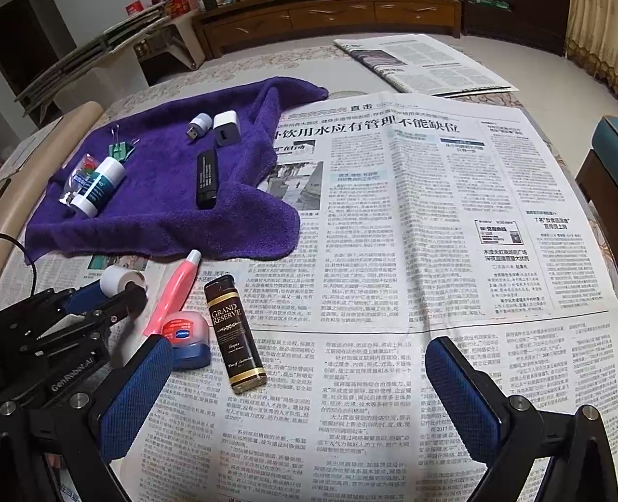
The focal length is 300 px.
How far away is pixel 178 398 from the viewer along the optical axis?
16.2 centimetres

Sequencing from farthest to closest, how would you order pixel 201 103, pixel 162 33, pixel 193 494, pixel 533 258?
pixel 162 33 → pixel 201 103 → pixel 533 258 → pixel 193 494

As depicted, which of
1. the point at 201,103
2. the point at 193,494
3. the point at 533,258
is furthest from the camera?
the point at 201,103

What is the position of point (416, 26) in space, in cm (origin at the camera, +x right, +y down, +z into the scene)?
(72.5, -147.9, 145.4)

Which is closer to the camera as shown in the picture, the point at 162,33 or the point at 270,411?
the point at 270,411

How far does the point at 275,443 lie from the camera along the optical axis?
14.1 cm

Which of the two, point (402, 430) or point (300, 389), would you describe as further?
point (300, 389)

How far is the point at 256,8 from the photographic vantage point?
1.438 m

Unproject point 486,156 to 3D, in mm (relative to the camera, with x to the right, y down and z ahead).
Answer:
(167, -89, 233)

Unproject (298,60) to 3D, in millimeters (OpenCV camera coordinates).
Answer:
(-15, -314, 417)

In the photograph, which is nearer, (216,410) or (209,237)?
(216,410)

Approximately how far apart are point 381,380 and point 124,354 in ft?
0.598

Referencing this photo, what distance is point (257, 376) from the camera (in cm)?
15.6

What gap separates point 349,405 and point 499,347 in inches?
3.75

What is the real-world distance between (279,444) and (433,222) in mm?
178

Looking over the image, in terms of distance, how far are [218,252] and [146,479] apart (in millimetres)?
175

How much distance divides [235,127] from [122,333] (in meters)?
0.220

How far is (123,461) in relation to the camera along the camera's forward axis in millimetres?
136

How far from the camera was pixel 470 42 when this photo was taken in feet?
4.565

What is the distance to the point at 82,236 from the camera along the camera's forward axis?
230mm

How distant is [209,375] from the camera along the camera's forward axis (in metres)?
0.169

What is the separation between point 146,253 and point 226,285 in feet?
0.292

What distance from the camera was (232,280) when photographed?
7.72 inches
